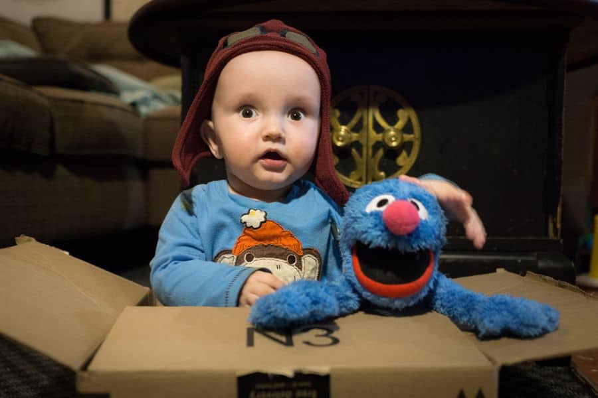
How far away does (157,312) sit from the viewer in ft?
1.71

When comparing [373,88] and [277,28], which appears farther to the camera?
[373,88]

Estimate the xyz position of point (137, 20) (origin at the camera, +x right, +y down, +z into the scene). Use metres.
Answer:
(-0.29, -0.32, 0.89)

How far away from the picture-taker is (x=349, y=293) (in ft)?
1.76

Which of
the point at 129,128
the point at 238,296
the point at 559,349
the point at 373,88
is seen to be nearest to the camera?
the point at 559,349

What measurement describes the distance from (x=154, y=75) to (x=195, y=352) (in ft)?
6.89

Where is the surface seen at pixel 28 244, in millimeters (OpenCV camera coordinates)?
(-410, 69, 743)

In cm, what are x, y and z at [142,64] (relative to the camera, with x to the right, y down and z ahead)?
(-75, -65, 235)

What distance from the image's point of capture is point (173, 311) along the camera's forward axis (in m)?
0.53

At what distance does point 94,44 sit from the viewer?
2.35 metres

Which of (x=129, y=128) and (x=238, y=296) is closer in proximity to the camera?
(x=238, y=296)

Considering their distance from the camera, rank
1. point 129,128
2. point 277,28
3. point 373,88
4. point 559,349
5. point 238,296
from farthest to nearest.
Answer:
point 129,128 > point 373,88 > point 277,28 > point 238,296 > point 559,349

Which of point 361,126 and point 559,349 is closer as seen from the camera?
point 559,349

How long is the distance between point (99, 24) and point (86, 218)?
4.62ft

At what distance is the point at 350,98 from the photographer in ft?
3.24

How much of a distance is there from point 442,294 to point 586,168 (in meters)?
1.35

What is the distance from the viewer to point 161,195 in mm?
1831

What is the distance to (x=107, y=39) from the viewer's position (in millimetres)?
2354

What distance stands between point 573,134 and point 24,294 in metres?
1.65

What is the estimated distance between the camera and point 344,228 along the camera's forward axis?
565 mm

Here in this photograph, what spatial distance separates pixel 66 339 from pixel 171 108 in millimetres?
1442

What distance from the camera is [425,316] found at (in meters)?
0.53

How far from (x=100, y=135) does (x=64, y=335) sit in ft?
3.52
